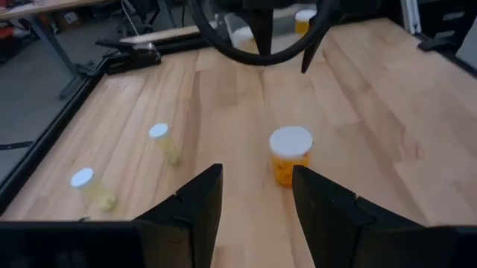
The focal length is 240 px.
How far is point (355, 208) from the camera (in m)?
0.066
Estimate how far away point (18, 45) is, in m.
3.606
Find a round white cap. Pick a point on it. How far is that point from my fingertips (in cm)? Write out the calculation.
Where the fingertips would meet: pixel (262, 178), depth: about 11.0 cm
Round white cap: pixel (159, 130), depth: about 31.3 cm
Forward = object depth - fingertip depth = 31.3 - 11.0 = 20.3 cm
Right of the fingertips: about -11.4 cm
Down from the fingertips: about -2.7 cm
Straight-line distance = sqrt(forward^2 + right^2 + down^2) = sqrt(20.3^2 + (-11.4)^2 + (-2.7)^2) = 23.4 cm
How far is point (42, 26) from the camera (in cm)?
227.9
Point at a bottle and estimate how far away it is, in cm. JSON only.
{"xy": [97, 196], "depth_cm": 29.2}
